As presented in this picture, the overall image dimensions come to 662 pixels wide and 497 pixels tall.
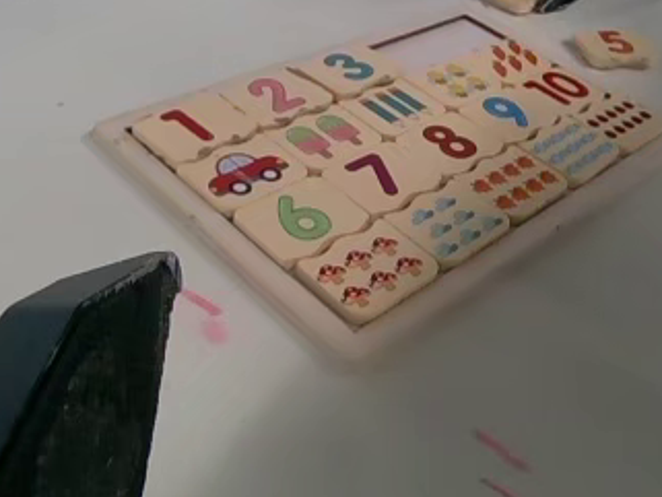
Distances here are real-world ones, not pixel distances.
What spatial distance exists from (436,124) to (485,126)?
2.0cm

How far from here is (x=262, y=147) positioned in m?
0.273

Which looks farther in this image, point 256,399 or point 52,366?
point 256,399

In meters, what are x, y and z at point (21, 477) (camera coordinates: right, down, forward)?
(-0.023, 0.017, 0.064)

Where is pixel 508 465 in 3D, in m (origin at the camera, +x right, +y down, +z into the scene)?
(0.043, 0.052, 0.198)

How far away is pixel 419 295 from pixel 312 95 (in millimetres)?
102

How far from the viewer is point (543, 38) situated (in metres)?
0.376

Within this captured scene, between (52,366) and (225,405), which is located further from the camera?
(225,405)

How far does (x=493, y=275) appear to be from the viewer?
24.6cm

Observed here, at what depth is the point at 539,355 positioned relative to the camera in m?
0.225

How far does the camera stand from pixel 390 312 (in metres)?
0.229

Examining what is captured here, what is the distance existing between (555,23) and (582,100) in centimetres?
8.0

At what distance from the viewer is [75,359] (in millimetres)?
73

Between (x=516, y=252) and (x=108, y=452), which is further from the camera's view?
(x=516, y=252)

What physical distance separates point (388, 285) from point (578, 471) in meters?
0.071

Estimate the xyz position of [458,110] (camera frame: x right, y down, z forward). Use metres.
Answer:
(0.050, -0.054, 0.309)

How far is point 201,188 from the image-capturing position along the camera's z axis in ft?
0.831

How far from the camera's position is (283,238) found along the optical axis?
24.1 cm

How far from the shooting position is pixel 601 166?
0.294 metres

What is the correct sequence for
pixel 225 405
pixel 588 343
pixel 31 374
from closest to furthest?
pixel 31 374
pixel 225 405
pixel 588 343

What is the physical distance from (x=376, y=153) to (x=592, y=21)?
186mm

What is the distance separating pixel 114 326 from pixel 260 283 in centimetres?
14.7

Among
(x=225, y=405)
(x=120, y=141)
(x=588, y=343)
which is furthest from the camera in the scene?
(x=120, y=141)
